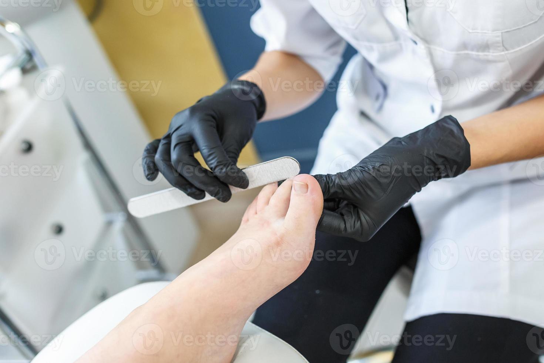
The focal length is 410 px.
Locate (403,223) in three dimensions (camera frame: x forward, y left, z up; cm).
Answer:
(70, -22, -7)

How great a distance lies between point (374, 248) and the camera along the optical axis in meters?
0.67

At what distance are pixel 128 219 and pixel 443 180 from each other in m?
0.81

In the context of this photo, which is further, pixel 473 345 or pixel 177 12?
pixel 177 12

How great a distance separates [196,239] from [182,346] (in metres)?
0.46

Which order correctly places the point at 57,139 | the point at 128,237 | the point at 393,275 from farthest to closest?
1. the point at 128,237
2. the point at 57,139
3. the point at 393,275

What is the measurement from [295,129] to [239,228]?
2.51ft

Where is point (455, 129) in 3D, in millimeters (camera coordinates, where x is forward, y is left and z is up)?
(557, -247, 70)

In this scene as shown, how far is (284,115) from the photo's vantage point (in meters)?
0.85

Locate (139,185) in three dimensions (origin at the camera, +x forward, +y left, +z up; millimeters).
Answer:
(1205, 385, -10)

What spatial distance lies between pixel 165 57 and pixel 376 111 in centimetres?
84

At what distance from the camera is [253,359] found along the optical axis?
483 millimetres

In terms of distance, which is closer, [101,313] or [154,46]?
[101,313]

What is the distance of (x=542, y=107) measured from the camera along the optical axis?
1.92 feet

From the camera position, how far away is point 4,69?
872mm

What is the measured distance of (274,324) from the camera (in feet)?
2.04

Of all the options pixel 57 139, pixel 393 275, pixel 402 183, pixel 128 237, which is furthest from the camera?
pixel 128 237

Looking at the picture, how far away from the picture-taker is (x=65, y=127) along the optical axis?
982 millimetres

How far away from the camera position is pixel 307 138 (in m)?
1.29

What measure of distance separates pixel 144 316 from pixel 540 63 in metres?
0.64

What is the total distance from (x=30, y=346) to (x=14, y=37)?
652mm

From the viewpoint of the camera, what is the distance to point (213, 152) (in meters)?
0.59

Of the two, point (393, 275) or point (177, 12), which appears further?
point (177, 12)
